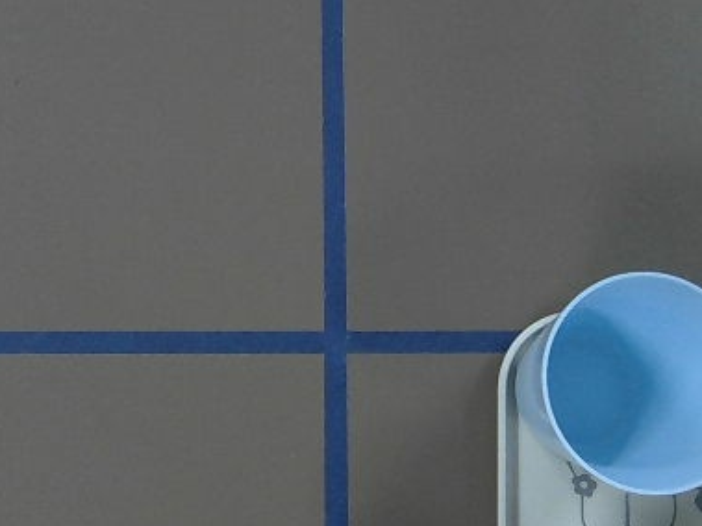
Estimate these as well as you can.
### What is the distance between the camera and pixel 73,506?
Around 0.356 m.

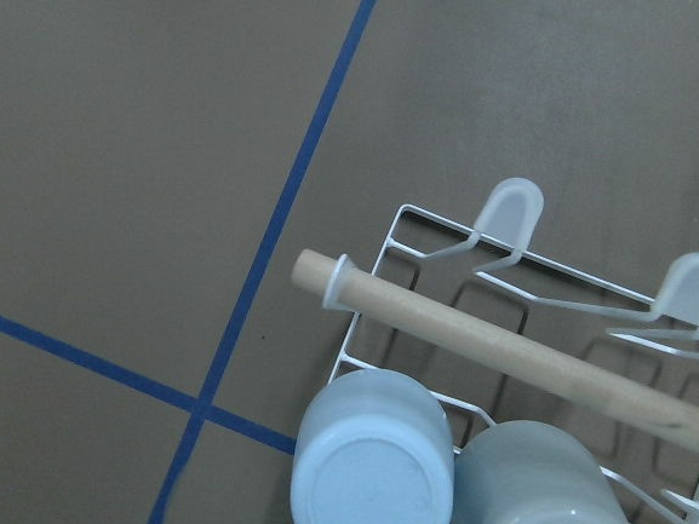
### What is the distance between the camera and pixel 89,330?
Around 0.376 m.

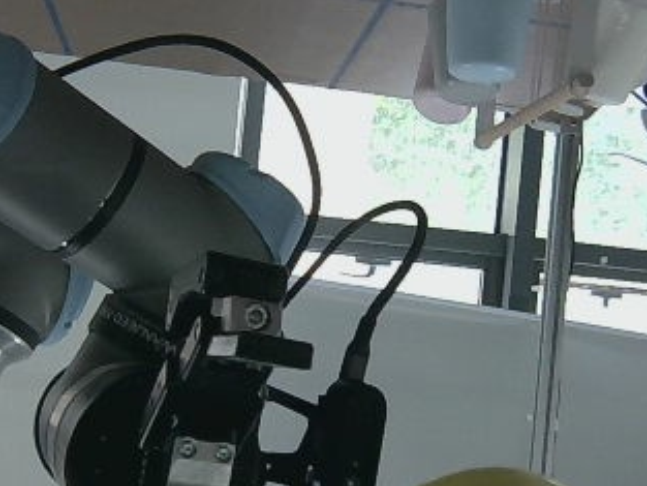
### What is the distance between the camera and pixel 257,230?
Around 0.490 m.

